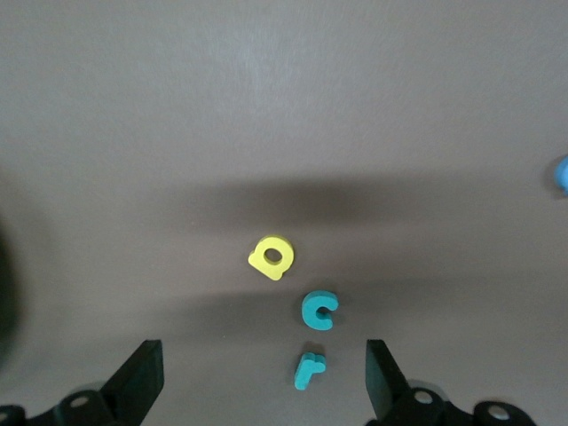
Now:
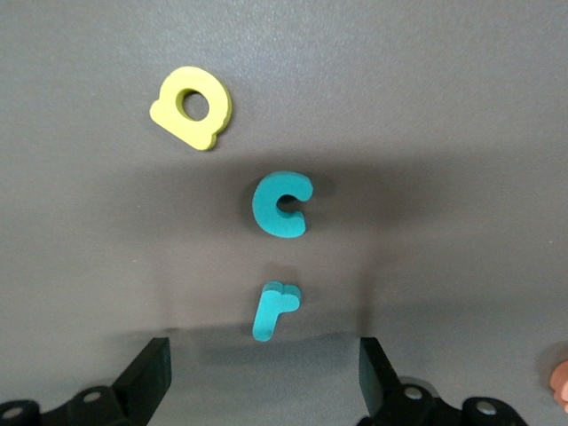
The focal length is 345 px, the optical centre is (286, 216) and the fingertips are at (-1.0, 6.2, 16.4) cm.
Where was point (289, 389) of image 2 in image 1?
[315, 420]
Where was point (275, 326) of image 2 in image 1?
[309, 380]
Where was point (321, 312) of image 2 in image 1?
[341, 373]
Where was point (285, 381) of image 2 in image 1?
[313, 415]
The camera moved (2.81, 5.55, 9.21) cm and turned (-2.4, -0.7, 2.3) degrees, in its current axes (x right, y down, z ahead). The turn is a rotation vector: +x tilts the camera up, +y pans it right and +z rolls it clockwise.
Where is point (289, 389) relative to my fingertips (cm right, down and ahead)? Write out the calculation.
In image 1: (315, 420)
Lens distortion: small
Corrected for the turn = (315, 420) rotated by (2.4, 0.7, -2.3) degrees = (326, 400)
Shift in x = 326 - 289 = 37 px
Pixels from centre = 326 - 286 = 40 px
Depth = (focal length · move right - pixels from centre · move ahead) / shift = (345 · 2.81 - 40 · 9.21) / 37 = (969.45 - 368.4) / 37 = 601.05 / 37 = 16.2 cm
Right of the camera = (x - centre x) · depth / focal length = (289 - 286) · 16.2 / 345 = 0.1 cm
Down from the camera = (y - centre y) · depth / focal length = (389 - 216) · 16.2 / 345 = 8.1 cm
Offset = (right, down, depth) - fingertips = (0.1, 8.1, 16.2) - (-1.0, 6.2, 16.4) = (1.1, 1.9, -0.2) cm
Between the fingers? no
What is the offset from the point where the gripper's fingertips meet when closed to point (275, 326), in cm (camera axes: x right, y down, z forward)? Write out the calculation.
In image 1: (309, 380)
Lens distortion: small
Corrected for the turn = (309, 380) rotated by (2.4, 0.7, -2.3) degrees = (319, 362)
Shift in x = 319 - 275 = 44 px
Pixels from centre = 319 - 286 = 33 px
Depth = (focal length · move right - pixels from centre · move ahead) / shift = (345 · 2.81 - 33 · 9.21) / 44 = (969.45 - 303.93) / 44 = 665.52 / 44 = 15.1 cm
Right of the camera = (x - centre x) · depth / focal length = (275 - 286) · 15.1 / 345 = -0.5 cm
Down from the camera = (y - centre y) · depth / focal length = (326 - 216) · 15.1 / 345 = 4.8 cm
Offset = (right, down, depth) - fingertips = (-0.5, 4.8, 15.1) - (-1.0, 6.2, 16.4) = (0.5, -1.4, -1.3) cm
Between the fingers? maybe
